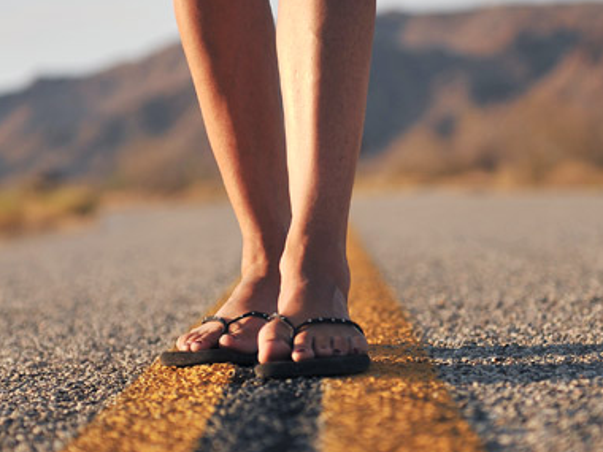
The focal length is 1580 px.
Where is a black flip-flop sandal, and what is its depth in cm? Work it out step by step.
Pixel: (216, 349)
Edges: (161, 363), (272, 319)
Size in the image = sqrt((272 - 161)^2 + (363 - 319)^2) = 119 px
Physical size: about 11.5 cm
Distance from the camera = focal length * physical size / size in the image = 1580 * 11.5 / 119 = 152.7 cm
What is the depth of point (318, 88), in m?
1.540
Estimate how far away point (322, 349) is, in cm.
142.5
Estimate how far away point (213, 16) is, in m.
1.691
